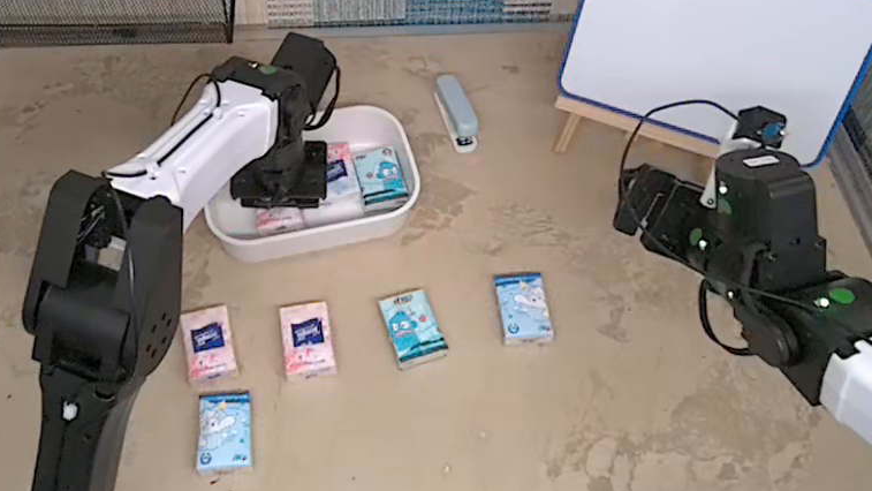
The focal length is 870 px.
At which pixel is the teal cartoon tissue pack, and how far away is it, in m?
(414, 333), 0.916 m
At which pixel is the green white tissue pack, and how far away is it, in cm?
(380, 172), 104.2 cm
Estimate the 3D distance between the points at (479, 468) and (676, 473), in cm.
19.3
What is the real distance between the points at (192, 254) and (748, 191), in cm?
61.3
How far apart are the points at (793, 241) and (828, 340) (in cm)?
8.0
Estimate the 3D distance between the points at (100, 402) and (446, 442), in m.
0.400
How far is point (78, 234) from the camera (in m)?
0.589
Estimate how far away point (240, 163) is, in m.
0.715
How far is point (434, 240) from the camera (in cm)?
102.6
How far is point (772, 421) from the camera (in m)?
0.883
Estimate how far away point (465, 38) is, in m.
1.256
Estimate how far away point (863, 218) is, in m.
1.060
